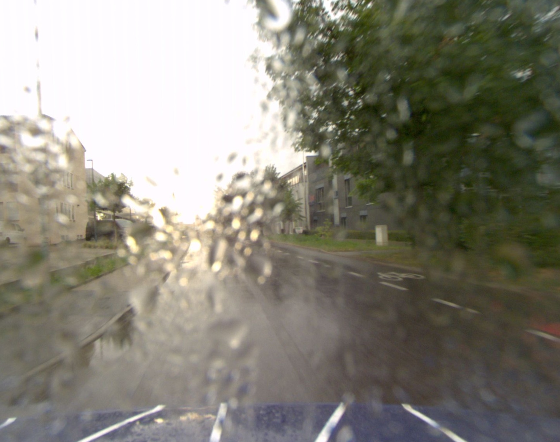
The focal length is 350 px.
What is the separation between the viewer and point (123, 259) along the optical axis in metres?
14.4

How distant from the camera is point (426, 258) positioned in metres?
11.7

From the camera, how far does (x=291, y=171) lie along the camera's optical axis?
5375 centimetres

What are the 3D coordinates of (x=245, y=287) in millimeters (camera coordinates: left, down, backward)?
(962, 1760, -9305)

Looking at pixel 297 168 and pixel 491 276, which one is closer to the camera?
pixel 491 276

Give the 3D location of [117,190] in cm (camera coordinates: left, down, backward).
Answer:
(984, -188, -2011)

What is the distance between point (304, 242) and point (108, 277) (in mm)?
14615

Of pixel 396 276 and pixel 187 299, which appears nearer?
pixel 187 299

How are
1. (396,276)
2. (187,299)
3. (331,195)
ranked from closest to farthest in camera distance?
(187,299), (396,276), (331,195)

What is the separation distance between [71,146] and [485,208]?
122 feet

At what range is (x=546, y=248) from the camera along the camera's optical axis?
8701 mm

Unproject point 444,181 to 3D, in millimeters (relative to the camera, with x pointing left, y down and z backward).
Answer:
(-6103, -1503, -14794)

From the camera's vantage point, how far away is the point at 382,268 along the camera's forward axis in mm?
11709

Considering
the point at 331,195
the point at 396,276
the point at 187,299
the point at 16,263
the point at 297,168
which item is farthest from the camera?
the point at 297,168

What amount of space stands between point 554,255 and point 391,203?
1916cm

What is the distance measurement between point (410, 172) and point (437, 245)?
3.44 m

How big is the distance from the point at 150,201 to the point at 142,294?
31344mm

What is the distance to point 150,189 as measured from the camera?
37.8 m

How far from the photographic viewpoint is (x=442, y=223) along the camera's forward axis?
12.8 metres

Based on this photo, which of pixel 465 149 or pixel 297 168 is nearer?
pixel 465 149

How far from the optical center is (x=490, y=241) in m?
9.69

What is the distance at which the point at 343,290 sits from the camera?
8644mm

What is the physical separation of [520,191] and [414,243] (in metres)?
4.57
